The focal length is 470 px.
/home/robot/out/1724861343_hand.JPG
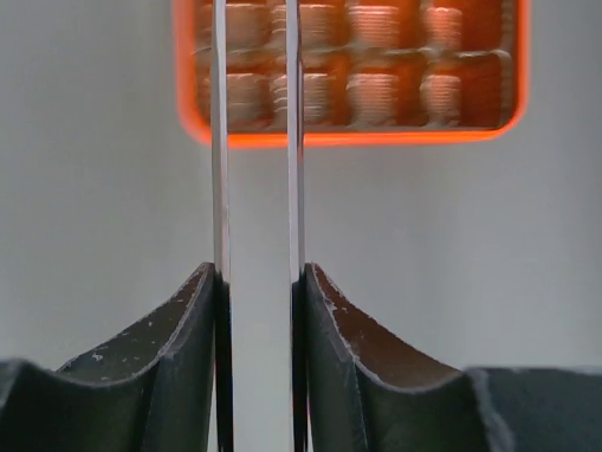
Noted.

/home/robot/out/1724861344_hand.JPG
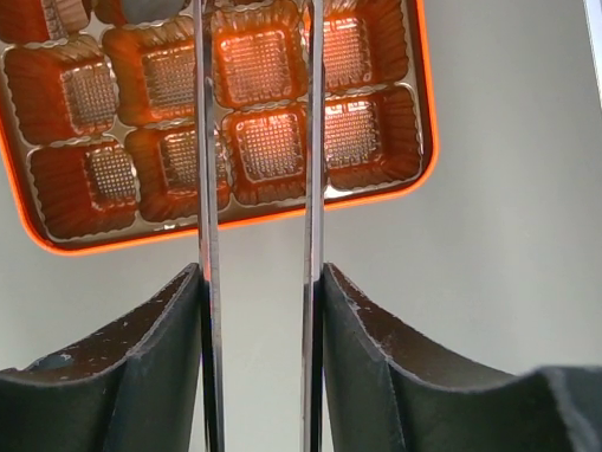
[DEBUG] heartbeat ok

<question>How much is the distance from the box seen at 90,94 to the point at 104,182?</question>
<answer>approximately 4.7 cm</answer>
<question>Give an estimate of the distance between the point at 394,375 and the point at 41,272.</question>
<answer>approximately 24.5 cm</answer>
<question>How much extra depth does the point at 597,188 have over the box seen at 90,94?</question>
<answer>approximately 4.3 cm</answer>
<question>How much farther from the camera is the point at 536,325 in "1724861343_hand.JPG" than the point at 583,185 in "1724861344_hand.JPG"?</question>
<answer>6.6 cm</answer>
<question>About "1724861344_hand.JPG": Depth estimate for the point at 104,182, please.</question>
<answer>approximately 24.3 cm</answer>
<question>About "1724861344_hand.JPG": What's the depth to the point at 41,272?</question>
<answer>approximately 25.3 cm</answer>
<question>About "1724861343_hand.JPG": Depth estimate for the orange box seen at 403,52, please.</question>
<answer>approximately 28.4 cm</answer>
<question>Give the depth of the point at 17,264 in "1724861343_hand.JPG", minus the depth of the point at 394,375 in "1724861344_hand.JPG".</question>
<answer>20.5 cm</answer>
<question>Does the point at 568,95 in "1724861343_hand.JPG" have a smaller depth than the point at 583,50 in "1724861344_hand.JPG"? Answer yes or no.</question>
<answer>no</answer>
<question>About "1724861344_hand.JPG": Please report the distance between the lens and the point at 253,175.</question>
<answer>approximately 24.9 cm</answer>
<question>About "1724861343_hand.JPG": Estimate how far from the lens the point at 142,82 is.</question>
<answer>approximately 27.3 cm</answer>
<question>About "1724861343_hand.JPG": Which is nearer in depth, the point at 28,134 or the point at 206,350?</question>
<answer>the point at 206,350</answer>
